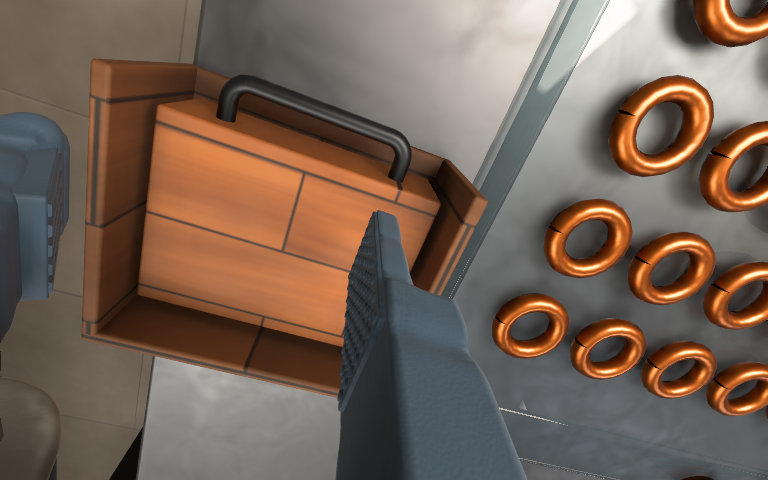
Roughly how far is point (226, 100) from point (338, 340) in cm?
15.9

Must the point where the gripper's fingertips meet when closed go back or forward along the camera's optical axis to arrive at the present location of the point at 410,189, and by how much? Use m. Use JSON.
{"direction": "forward", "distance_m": 0.062}

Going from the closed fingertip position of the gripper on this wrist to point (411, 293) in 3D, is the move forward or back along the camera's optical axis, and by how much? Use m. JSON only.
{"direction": "back", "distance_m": 0.058}

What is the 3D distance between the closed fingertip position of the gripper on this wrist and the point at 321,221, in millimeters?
68

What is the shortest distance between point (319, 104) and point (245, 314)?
0.137 metres

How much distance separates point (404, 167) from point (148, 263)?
0.161 m

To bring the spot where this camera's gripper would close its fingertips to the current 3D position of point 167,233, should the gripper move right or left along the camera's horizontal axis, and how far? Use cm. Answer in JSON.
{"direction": "left", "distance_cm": 11.3}

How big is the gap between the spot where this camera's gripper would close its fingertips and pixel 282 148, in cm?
7.9

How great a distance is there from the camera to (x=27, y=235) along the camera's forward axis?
7.7 cm

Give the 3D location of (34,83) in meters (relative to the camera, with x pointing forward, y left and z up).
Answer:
(0.917, 0.891, 0.399)

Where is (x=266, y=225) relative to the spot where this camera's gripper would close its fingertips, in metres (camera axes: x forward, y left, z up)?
(0.061, 0.057, 0.010)

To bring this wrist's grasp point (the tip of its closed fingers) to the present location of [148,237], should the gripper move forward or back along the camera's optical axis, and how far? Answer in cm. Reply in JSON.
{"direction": "forward", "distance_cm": 6.1}

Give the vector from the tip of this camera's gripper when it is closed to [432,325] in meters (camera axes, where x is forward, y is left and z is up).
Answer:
(-0.065, -0.021, -0.017)

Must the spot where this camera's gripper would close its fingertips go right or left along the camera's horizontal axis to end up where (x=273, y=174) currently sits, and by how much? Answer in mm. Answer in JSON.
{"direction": "left", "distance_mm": 49}

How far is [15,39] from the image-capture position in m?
0.876

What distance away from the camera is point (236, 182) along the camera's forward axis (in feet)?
0.637

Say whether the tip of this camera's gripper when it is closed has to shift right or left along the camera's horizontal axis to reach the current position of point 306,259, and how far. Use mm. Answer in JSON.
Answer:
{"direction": "left", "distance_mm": 36}

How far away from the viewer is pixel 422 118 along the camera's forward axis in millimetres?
245

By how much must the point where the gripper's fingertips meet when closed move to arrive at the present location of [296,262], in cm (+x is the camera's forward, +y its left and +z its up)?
(7.2, 4.2, -1.2)

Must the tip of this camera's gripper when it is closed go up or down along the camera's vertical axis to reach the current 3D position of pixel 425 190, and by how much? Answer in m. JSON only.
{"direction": "up", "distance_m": 0.031}
